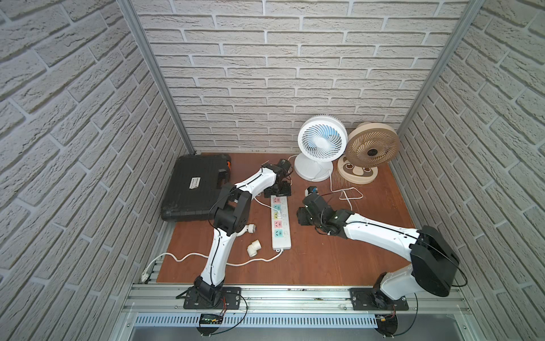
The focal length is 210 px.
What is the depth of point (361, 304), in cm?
74.0
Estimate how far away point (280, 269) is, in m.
0.824
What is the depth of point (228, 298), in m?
0.750
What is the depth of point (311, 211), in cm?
67.4
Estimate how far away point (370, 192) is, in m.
1.063
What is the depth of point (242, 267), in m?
0.834
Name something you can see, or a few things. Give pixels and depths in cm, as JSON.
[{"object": "beige bear desk fan", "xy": [370, 147], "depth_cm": 92.2}, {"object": "black plastic tool case", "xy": [197, 185], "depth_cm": 98.3}, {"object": "white pipe elbow fitting", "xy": [253, 249], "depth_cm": 84.4}, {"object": "white desk fan", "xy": [322, 138], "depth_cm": 90.8}]
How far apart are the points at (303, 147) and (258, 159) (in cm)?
33.6
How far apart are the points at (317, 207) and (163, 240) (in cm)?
74.4
